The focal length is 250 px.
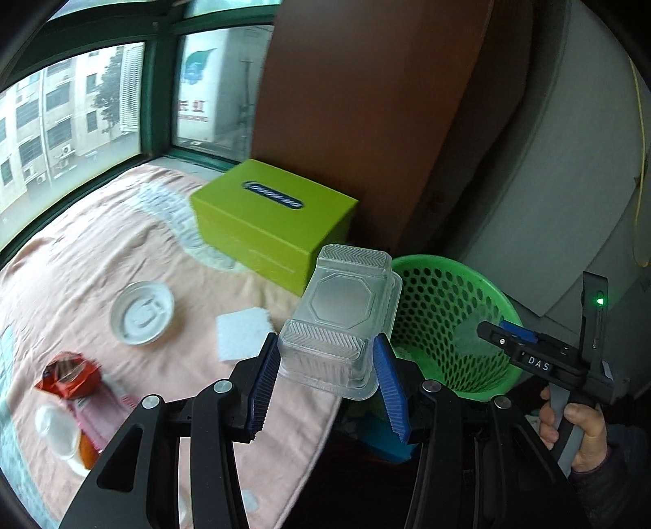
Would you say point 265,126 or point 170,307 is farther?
point 265,126

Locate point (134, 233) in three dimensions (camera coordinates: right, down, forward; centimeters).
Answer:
(-33.6, -7.6, 34.5)

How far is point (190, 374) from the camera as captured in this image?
9.02 inches

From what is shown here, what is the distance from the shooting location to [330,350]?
110mm

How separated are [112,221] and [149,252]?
16.4 centimetres

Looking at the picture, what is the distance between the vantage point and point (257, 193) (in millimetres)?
327

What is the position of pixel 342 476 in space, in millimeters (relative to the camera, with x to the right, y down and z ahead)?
(33, 364, 350)

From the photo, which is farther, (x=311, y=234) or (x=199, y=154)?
(x=199, y=154)

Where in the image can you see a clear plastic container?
(340, 313)

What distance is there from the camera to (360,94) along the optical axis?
0.274 meters

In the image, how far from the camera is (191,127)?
29.86 inches

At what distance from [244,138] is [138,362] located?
0.992 metres

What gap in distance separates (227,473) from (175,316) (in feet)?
0.925

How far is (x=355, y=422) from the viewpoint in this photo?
416 mm

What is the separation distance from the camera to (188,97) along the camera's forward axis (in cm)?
67.4

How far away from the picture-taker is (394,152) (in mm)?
313

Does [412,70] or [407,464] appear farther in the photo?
[407,464]

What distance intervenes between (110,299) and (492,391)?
51.3 cm
